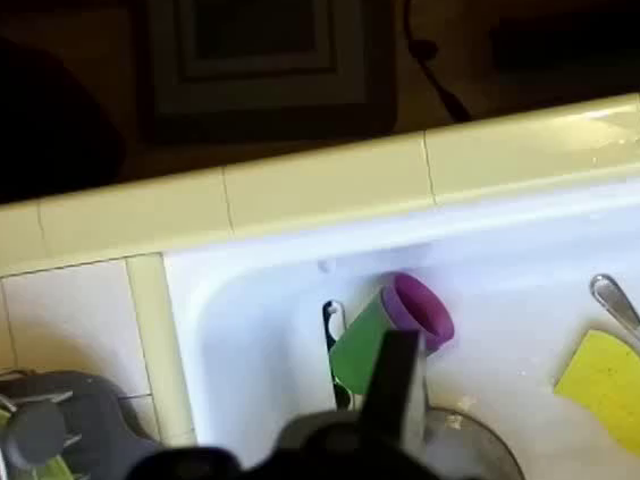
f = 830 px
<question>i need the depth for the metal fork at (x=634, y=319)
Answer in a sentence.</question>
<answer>The metal fork at (x=634, y=319) lies at roughly 0.715 metres from the camera.</answer>
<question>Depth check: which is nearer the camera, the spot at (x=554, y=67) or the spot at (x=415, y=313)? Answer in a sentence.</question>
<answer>For the spot at (x=554, y=67) versus the spot at (x=415, y=313), closer to the camera is the spot at (x=415, y=313).</answer>
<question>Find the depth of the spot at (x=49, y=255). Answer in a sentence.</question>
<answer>Measured from the camera, the spot at (x=49, y=255) is 0.715 metres away.</answer>
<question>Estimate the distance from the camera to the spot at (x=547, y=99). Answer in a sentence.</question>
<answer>Seen from the camera, the spot at (x=547, y=99) lies at a depth of 1.379 metres.</answer>
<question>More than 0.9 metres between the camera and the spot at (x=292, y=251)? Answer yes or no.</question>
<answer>no</answer>
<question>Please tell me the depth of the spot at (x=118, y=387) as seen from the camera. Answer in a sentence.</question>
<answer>Seen from the camera, the spot at (x=118, y=387) lies at a depth of 0.706 metres.</answer>
